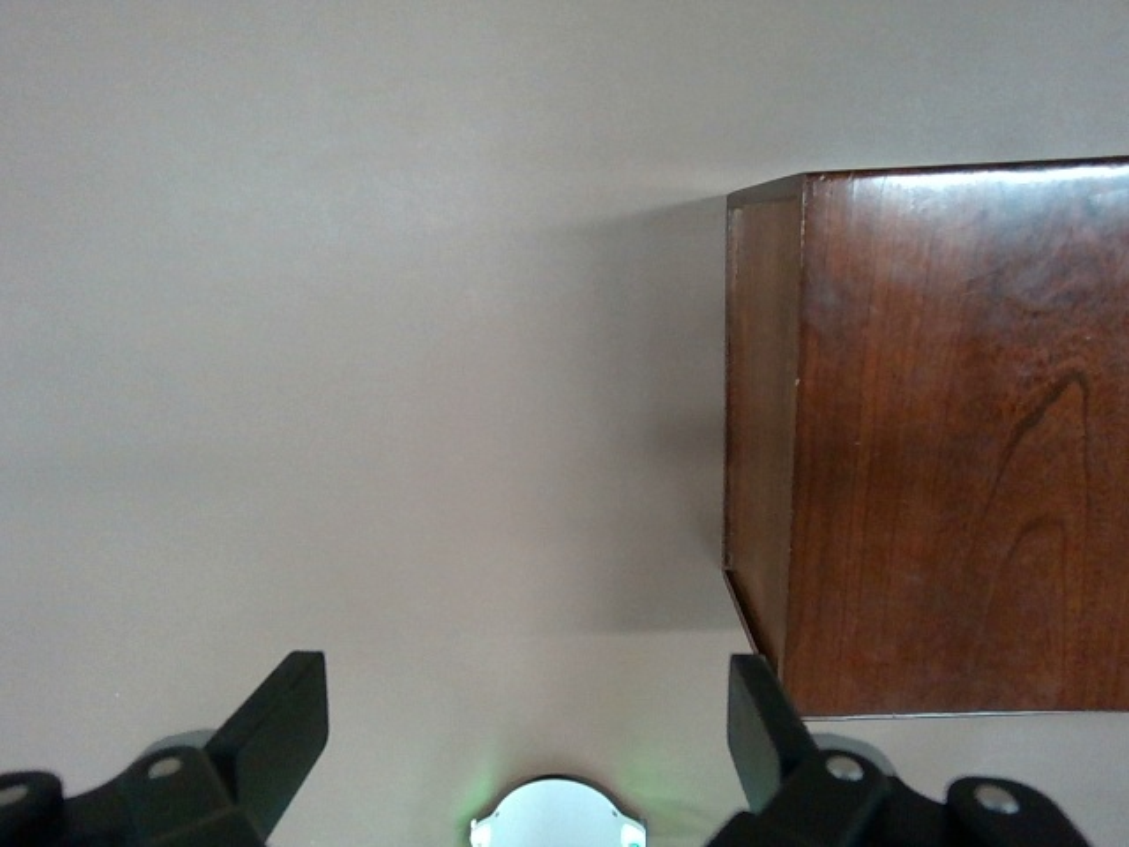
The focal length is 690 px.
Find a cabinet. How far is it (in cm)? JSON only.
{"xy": [934, 442], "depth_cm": 39.9}
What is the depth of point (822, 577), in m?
0.42
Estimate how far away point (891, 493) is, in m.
0.41
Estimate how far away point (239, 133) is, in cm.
56.2
